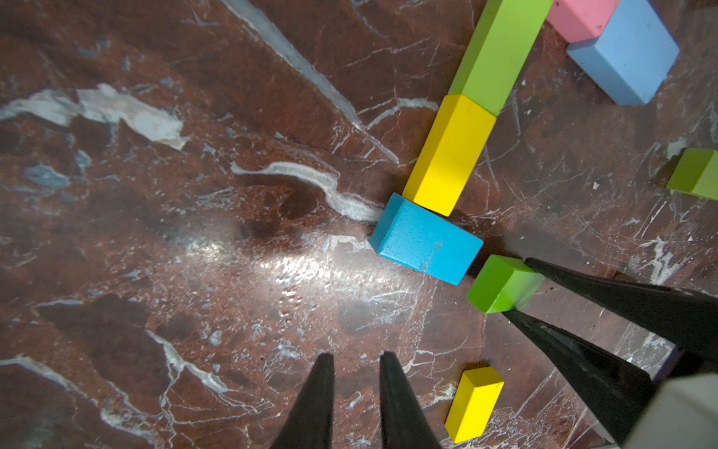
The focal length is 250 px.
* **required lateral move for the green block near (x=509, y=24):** right
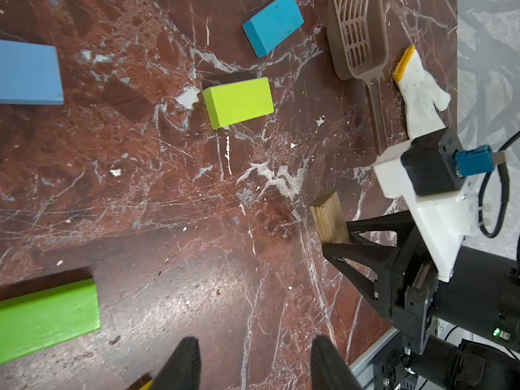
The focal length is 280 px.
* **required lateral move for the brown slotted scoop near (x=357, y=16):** right
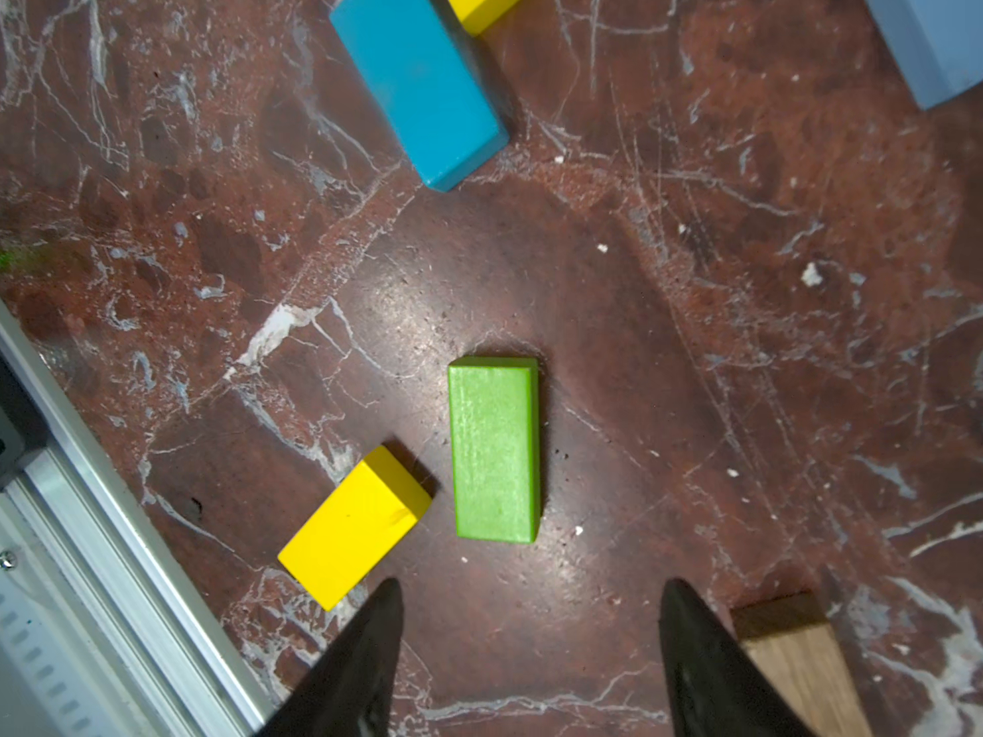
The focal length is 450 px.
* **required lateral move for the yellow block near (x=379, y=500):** left
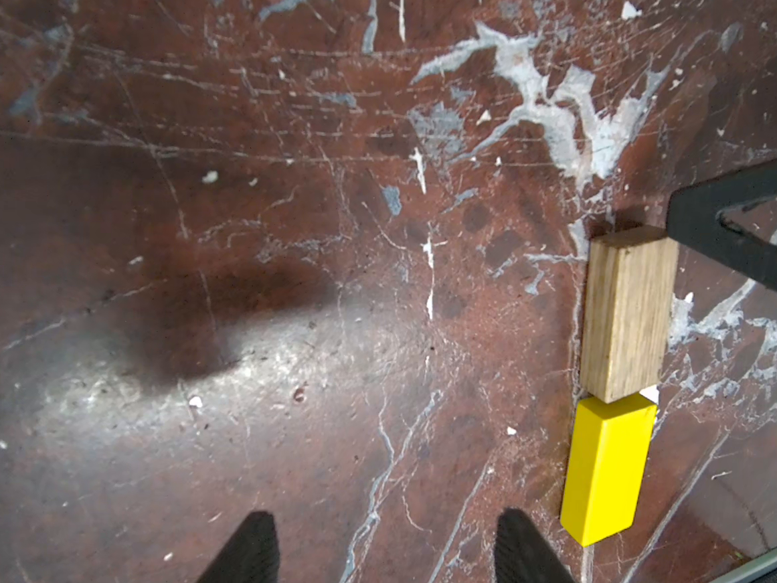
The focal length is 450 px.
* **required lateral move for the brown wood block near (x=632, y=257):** right
